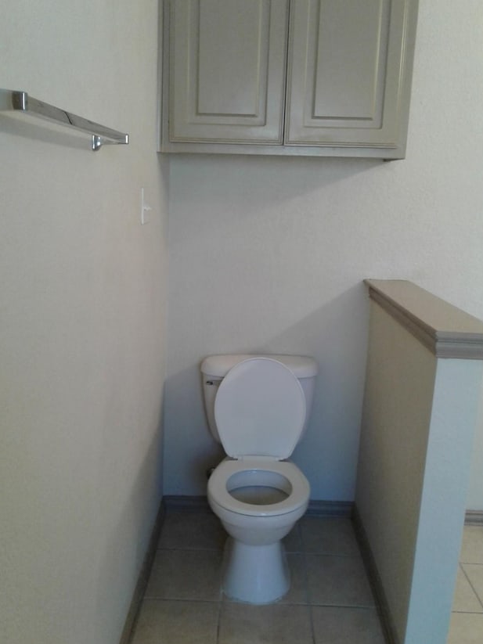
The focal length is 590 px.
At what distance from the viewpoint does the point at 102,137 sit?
3.55ft

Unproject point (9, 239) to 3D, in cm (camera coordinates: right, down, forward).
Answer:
(-31, -11, 79)

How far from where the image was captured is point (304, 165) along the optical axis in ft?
7.31

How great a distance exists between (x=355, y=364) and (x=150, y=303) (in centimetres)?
91

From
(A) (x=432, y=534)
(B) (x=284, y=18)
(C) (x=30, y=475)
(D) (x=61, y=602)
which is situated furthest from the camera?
(B) (x=284, y=18)

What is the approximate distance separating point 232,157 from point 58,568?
1607 mm

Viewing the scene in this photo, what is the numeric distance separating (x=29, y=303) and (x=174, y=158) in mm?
1489

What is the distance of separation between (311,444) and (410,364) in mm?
855

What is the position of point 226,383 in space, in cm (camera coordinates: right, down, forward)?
(-6, 23, 219)

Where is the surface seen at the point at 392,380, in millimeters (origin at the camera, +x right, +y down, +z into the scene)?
(506, 197, 1960)

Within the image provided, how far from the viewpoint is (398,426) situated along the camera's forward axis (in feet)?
6.08

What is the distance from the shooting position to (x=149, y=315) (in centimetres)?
195

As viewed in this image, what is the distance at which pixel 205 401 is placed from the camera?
2.30m

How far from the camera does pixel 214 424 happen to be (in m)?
2.28

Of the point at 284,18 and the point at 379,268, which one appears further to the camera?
the point at 379,268

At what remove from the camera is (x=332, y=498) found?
251 centimetres

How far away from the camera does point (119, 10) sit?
1.36m

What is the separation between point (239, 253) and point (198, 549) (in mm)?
1152

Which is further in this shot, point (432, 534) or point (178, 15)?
point (178, 15)

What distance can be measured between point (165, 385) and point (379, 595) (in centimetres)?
111

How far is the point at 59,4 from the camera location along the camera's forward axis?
0.96m

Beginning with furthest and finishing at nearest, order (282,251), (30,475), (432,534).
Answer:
(282,251) > (432,534) > (30,475)

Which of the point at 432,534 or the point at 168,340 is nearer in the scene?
the point at 432,534
